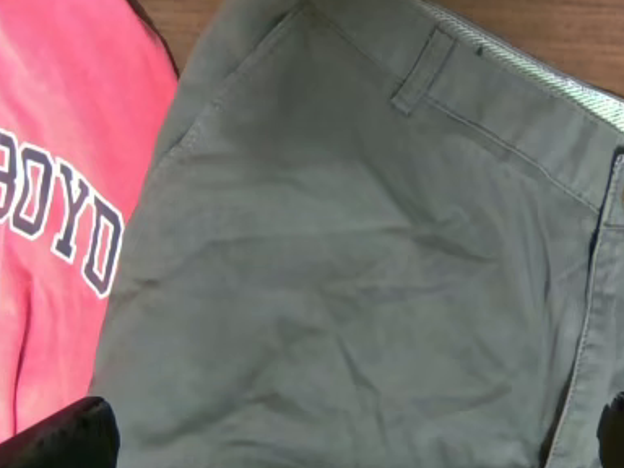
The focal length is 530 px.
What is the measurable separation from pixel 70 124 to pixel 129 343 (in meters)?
0.115

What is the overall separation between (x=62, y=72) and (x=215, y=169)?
84 millimetres

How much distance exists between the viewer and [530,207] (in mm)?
261

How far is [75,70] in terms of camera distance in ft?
0.869

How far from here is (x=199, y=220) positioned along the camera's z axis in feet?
0.926

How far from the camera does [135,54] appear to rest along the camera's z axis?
0.887 ft

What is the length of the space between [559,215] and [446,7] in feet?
0.398

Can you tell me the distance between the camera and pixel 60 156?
0.886 feet

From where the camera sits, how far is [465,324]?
0.266 meters

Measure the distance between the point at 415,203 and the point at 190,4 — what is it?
156 mm

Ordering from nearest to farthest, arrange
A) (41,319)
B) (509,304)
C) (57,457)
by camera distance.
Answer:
(57,457) < (509,304) < (41,319)

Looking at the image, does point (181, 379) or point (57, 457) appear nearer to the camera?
point (57, 457)

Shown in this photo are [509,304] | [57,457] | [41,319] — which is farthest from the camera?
[41,319]

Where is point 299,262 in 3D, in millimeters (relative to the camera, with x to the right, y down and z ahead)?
(-6, 15, 276)

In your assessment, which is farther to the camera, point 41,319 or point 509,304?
point 41,319

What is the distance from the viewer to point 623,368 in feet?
0.844

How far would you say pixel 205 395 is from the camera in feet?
0.931

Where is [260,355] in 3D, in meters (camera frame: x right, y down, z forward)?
(-0.026, 0.063, 0.280)

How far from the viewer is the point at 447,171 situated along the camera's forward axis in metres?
0.266

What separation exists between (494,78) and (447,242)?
8.7 cm

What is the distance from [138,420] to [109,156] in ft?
0.453

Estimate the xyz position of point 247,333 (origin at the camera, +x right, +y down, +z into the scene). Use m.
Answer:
(-0.033, 0.052, 0.280)
